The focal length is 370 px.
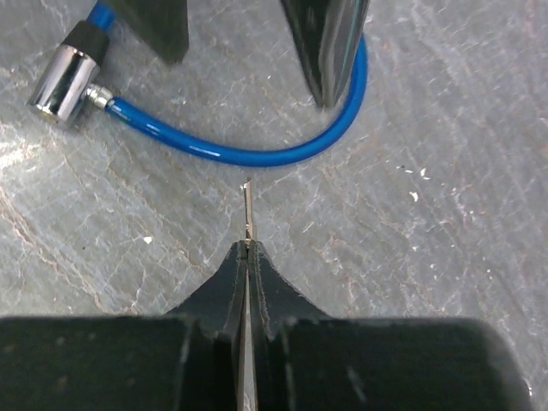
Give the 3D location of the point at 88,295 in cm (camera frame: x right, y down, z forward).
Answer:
(-11.0, 5.3, 21.3)

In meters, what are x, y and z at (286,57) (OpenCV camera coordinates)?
(0.009, -0.114, 0.288)

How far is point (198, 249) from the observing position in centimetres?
24.5

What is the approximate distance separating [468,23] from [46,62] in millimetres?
390

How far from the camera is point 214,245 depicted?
9.85 inches

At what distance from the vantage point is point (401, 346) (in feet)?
0.109

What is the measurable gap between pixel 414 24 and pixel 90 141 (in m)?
0.307

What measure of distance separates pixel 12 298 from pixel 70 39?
14.7cm

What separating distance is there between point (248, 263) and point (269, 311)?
38 millimetres

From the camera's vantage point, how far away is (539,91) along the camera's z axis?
438 millimetres

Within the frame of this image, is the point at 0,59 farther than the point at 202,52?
No

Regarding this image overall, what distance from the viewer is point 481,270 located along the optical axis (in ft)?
1.215

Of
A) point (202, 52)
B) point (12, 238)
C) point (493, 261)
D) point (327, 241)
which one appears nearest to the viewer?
point (12, 238)

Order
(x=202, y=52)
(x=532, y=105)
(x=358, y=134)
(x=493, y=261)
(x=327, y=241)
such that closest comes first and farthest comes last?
(x=202, y=52), (x=327, y=241), (x=358, y=134), (x=493, y=261), (x=532, y=105)

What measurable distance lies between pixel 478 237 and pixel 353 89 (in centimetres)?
19.5

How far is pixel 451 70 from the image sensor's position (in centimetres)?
37.3

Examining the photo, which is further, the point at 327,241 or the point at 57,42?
the point at 327,241

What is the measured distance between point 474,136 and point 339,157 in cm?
16.8

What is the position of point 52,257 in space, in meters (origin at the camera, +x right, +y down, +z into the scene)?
(-0.128, 0.030, 0.206)

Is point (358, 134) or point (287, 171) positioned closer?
point (287, 171)

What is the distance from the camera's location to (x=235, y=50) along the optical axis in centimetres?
26.8

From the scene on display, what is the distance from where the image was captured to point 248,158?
255mm

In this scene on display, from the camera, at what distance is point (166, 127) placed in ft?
0.752
